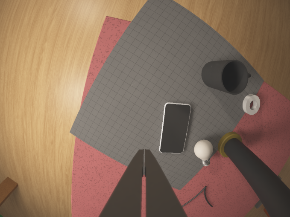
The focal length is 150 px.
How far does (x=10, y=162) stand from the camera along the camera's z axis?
4.315 ft

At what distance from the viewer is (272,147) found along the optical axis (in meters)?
0.450

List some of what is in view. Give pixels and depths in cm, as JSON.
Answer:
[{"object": "bulb", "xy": [203, 151], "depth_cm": 38.0}, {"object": "phone", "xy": [174, 127], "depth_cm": 41.1}, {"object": "mug", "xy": [230, 76], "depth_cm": 34.3}]

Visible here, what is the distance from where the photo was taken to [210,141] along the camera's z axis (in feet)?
1.419

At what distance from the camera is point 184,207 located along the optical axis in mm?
521

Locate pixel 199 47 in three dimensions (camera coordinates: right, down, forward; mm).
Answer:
(148, -167, 359)

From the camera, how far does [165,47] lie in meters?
0.361

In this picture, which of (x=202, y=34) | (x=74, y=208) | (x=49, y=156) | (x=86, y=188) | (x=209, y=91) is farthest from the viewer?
(x=49, y=156)

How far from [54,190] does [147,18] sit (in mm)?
1983

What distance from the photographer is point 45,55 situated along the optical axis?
3.270ft

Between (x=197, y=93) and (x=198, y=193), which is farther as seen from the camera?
(x=198, y=193)

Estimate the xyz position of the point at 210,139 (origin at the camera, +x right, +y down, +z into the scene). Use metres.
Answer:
(0.209, 0.101, 0.431)

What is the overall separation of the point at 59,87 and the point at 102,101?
904mm

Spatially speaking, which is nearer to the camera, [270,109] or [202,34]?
[202,34]

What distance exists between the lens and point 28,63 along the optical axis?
100.9cm

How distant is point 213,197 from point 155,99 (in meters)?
0.506

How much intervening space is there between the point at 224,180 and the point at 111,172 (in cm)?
43.8

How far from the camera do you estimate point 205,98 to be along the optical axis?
1.300 feet
